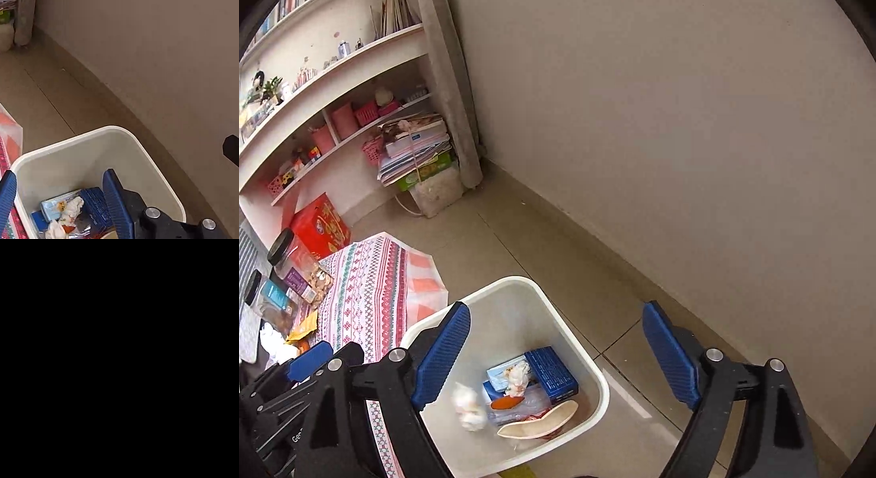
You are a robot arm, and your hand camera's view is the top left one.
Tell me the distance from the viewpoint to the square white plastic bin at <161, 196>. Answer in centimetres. I'd say 31.9 cm.
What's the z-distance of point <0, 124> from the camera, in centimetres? Its depth is about 33.3 cm.
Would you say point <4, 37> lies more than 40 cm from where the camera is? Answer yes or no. yes
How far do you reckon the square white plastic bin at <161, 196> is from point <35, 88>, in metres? The distance is about 0.616 m.
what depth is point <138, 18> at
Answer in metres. Its depth is about 0.530 m.
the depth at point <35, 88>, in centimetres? Estimated at 71.5 cm.
